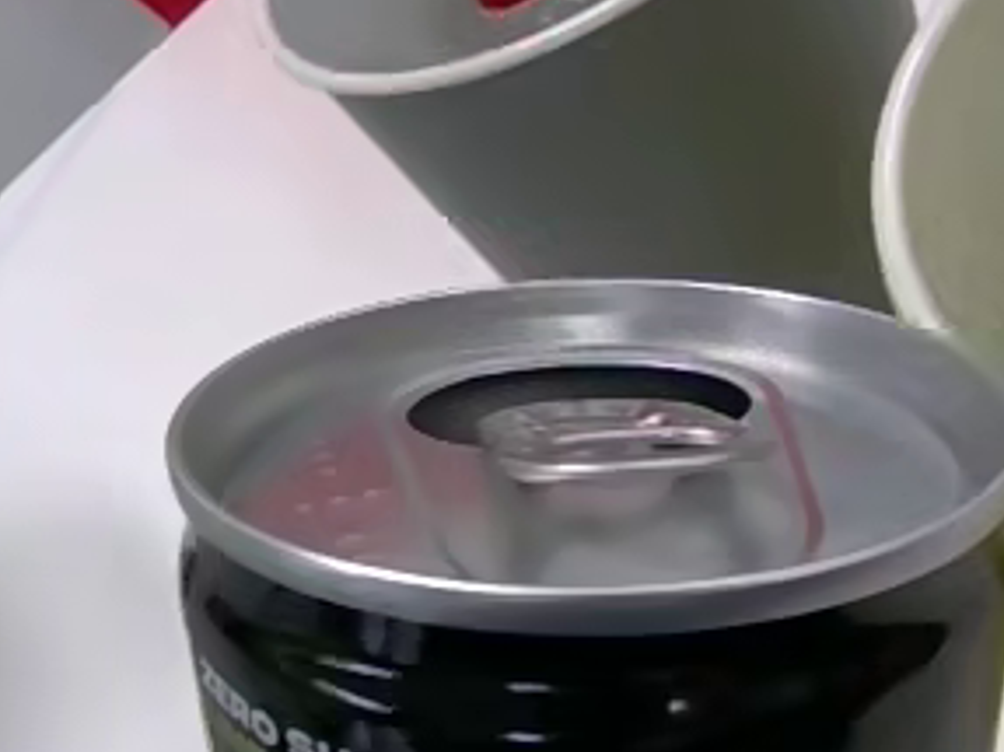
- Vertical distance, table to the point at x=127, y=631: 0.0 centimetres.
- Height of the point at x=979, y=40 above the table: 21.8 centimetres.
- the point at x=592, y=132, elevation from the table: 19.0 centimetres.
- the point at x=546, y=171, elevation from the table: 18.1 centimetres.
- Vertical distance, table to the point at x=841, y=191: 11.8 centimetres.
